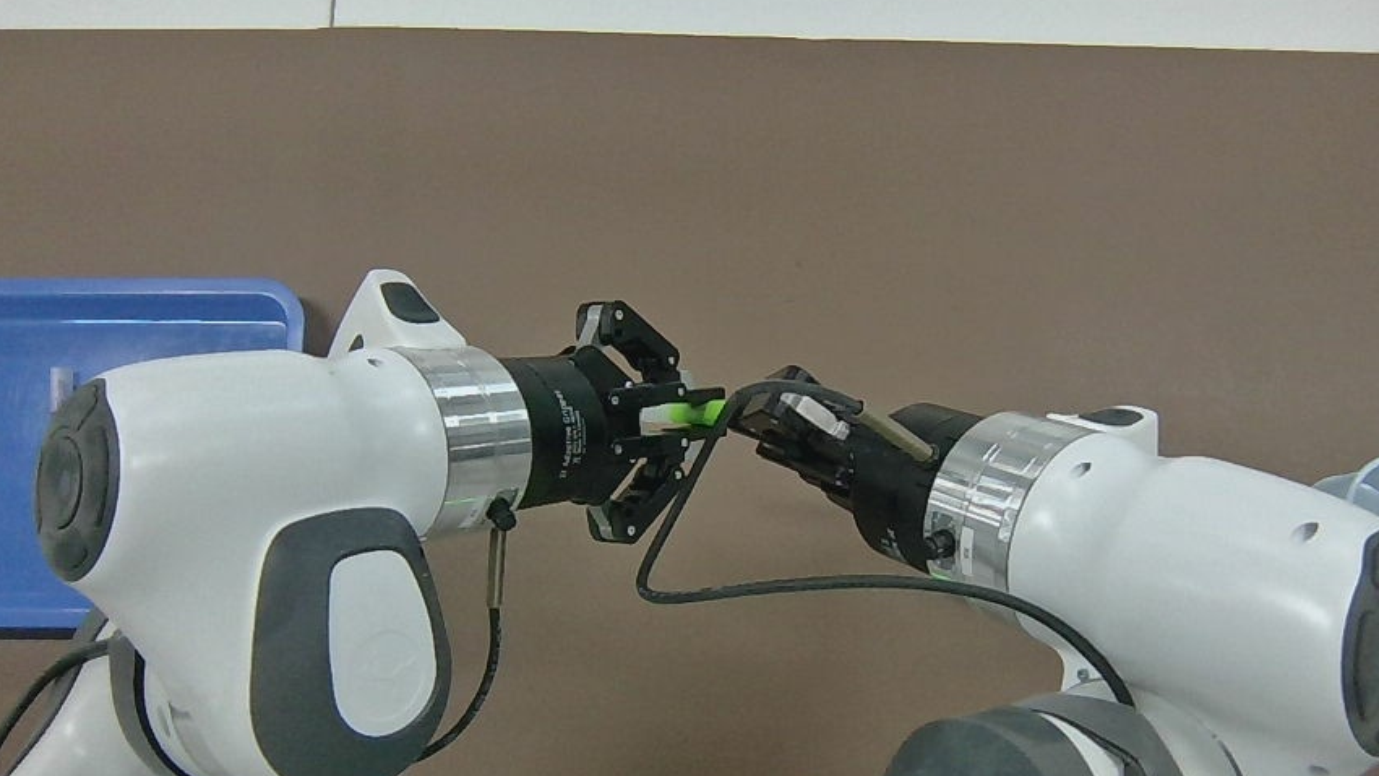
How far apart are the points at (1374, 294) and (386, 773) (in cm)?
82.6
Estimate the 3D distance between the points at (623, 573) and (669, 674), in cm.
8.5
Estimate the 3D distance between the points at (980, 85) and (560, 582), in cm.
53.4
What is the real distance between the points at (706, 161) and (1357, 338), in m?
0.548
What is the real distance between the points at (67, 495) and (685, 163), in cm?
62.1
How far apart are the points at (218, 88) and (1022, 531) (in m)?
0.831
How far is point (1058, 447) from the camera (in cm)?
43.2
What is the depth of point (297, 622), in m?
0.405
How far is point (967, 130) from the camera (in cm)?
92.7
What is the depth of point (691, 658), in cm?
85.8
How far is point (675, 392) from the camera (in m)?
0.631
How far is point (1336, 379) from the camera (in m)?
0.896
